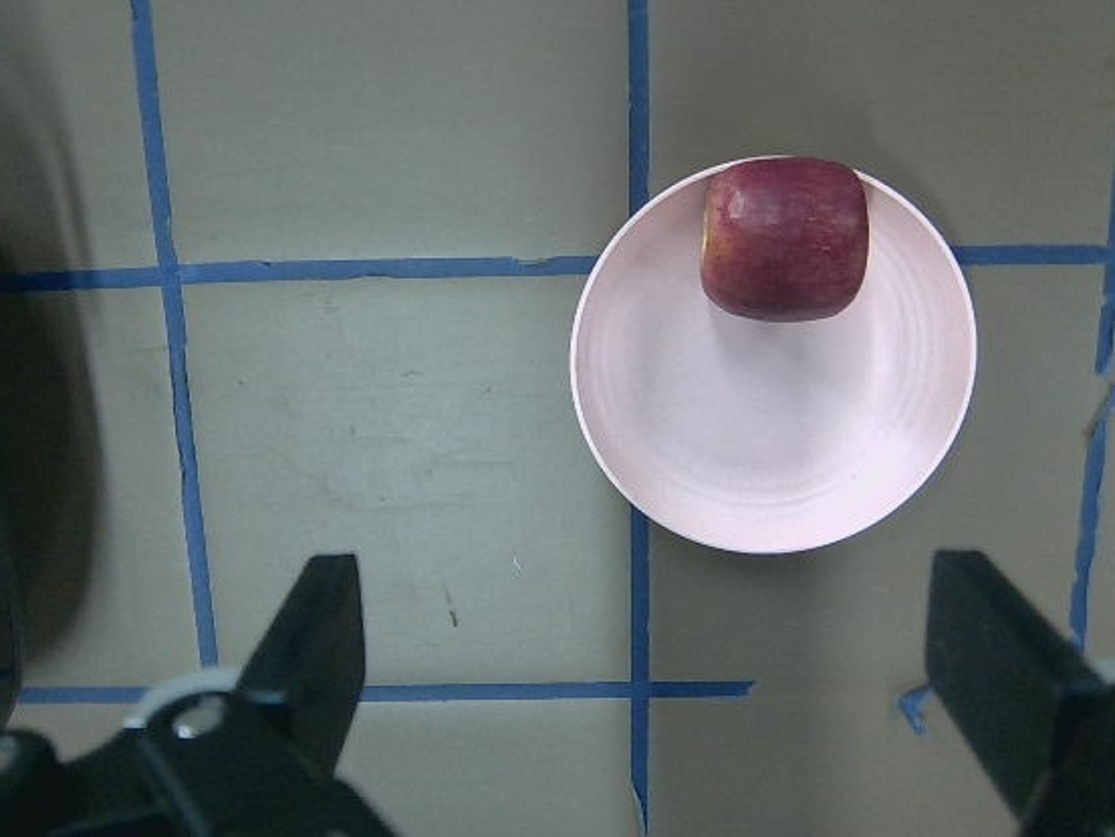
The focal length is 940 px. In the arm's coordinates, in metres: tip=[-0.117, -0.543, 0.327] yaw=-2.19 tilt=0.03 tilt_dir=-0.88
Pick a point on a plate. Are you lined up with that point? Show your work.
Plate: pixel (767, 438)
Spot straight below the gripper: (607, 316)
Error right in the picture ≈ 0.083 m
Error up in the picture ≈ -0.068 m
Picture right, in the arm's axes = (cos(yaw), sin(yaw)) = (cos(-2.19), sin(-2.19)) = (-0.580, -0.814)
Picture up, in the arm's axes = (-sin(yaw), cos(yaw)) = (0.814, -0.580)
Move = error right × picture right + error up × picture up = 0.083 × (-0.580, -0.814) + (-0.068) × (0.814, -0.580) = (-0.103, -0.028) m
Goal = tip + move = (-0.117, -0.543) + (-0.103, -0.028) = (-0.220, -0.571) m
Distance to move = √((-0.103)² + (-0.028)²) = 0.107 m
Lined up (within 0.02 m)? 0.107 ≥ 0.02, so no
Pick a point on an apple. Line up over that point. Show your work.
Apple: pixel (785, 220)
Spot straight below the gripper: (607, 316)
Error right in the picture ≈ 0.073 m
Error up in the picture ≈ 0.049 m
Picture right, in the arm's axes = (cos(yaw), sin(yaw)) = (cos(-2.19), sin(-2.19)) = (-0.580, -0.814)
Picture up, in the arm's axes = (-sin(yaw), cos(yaw)) = (0.814, -0.580)
Move = error right × picture right + error up × picture up = 0.073 × (-0.580, -0.814) + 0.049 × (0.814, -0.580) = (-0.002, -0.088) m
Goal = tip + move = (-0.117, -0.543) + (-0.002, -0.088) = (-0.119, -0.631) m
Distance to move = √((-0.002)² + (-0.088)²) = 0.088 m
Lined up to begin with (within 0.02 m)? 0.088 ≥ 0.02, so no
